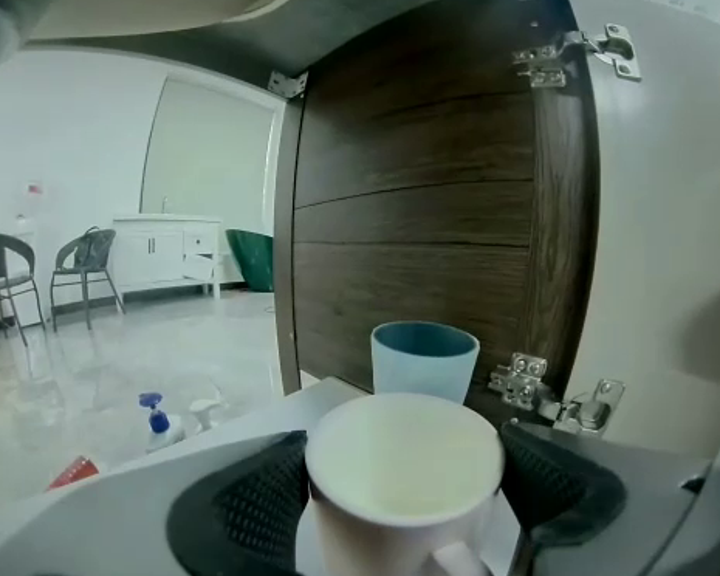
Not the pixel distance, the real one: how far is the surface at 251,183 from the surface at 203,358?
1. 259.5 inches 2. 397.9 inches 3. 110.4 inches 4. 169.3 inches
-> 3
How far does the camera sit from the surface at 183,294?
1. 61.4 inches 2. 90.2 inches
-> 2
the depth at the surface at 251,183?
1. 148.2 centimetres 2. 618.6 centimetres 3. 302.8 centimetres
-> 3
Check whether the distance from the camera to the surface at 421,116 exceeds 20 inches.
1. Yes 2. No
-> 2
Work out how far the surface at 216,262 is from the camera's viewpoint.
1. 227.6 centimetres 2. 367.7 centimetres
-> 1
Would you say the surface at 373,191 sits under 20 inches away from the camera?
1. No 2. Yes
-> 2
